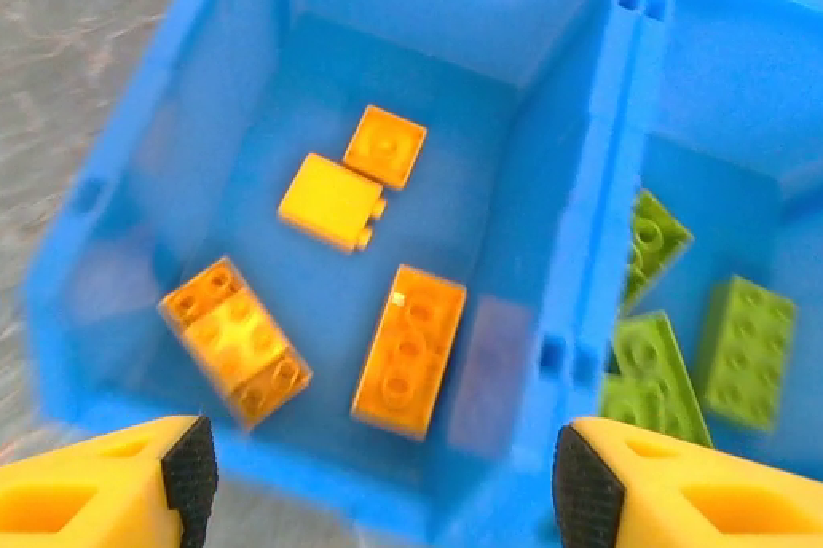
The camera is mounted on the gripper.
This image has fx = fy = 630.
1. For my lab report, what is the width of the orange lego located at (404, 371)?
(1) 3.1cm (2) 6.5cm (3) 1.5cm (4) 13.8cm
1
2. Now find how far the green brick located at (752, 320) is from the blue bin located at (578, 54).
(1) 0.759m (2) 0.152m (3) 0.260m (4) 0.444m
2
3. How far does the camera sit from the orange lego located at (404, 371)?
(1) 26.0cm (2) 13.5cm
1
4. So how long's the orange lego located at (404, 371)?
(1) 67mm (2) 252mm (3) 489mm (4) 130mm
1
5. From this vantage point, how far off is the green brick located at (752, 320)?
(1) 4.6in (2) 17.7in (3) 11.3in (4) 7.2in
3
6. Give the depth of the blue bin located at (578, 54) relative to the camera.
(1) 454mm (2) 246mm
2
